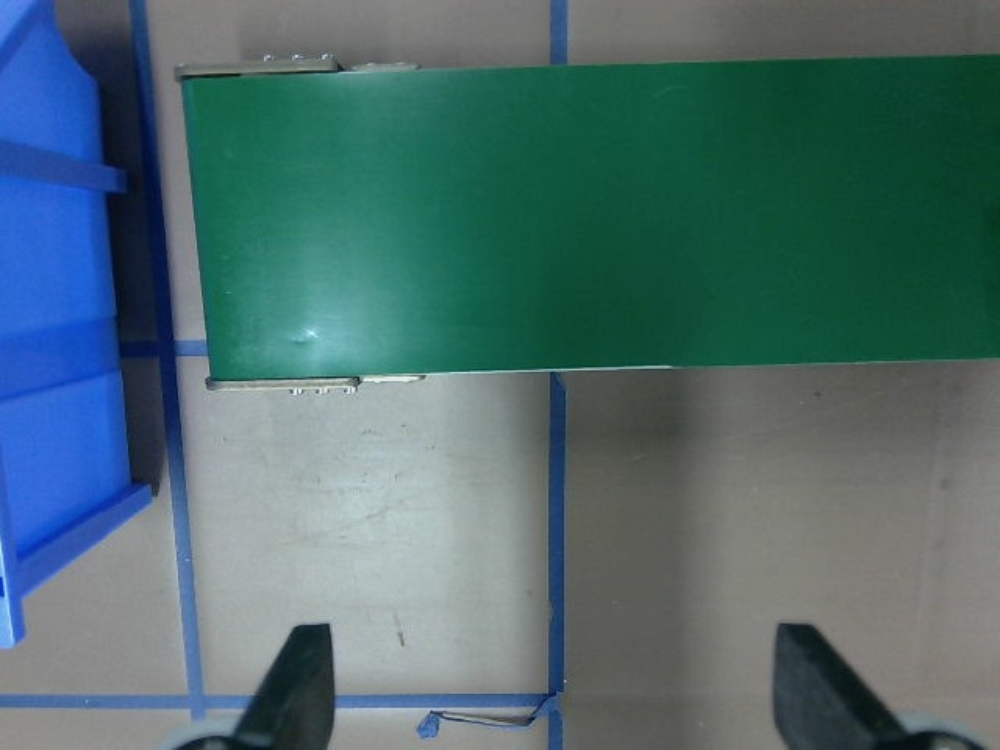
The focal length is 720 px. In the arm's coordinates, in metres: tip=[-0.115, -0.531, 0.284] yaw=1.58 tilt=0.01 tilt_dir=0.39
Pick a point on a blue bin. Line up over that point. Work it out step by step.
Blue bin: pixel (67, 491)
Going straight down, the gripper lands at: (526, 413)
Gap right in the picture ~ -0.247 m
Gap up in the picture ~ -0.026 m
Picture right, in the arm's axes = (cos(yaw), sin(yaw)) = (cos(1.58), sin(1.58)) = (-0.009, 1.000)
Picture up, in the arm's axes = (-sin(yaw), cos(yaw)) = (-1.000, -0.009)
Move = gap right * picture right + gap up * picture up = -0.247 * (-0.009, 1.000) + (-0.026) * (-1.000, -0.009) = (0.028, -0.247) m
Target = tip + move = (-0.115, -0.531) + (0.028, -0.247) = (-0.087, -0.778) m
Length of the move = sqrt(0.028**2 + (-0.247)**2) = 0.249 m
Lined up already (within 0.02 m)? 0.249 >= 0.02, so no
